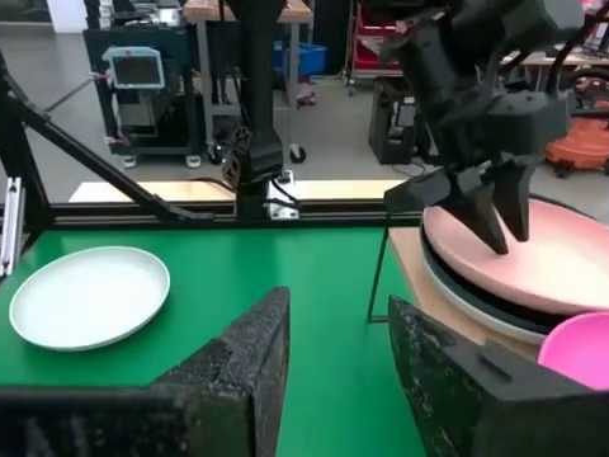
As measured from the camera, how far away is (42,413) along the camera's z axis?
3.6 centimetres

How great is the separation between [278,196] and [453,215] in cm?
41.2

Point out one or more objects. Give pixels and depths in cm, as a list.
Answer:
- white plate [90,295]: 54.5 cm
- salmon pink plate [571,268]: 35.1 cm

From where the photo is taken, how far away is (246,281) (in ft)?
1.942

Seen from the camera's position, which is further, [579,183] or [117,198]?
[579,183]

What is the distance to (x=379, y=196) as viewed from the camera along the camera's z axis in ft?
2.617

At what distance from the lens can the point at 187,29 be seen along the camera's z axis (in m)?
2.302

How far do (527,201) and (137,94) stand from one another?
2.568 metres

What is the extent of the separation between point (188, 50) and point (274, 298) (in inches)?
100.58

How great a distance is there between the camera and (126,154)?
8.658 ft

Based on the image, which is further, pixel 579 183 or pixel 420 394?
pixel 579 183

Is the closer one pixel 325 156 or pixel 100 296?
pixel 100 296

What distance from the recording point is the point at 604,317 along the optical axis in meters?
0.279

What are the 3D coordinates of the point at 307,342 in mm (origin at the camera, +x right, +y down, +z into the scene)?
(4, 139, 504)

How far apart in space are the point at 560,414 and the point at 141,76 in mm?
2604

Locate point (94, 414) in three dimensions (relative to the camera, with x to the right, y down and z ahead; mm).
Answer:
(-19, 17, 36)

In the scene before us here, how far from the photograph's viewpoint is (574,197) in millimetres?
2441

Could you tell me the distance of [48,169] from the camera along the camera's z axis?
259.5 cm
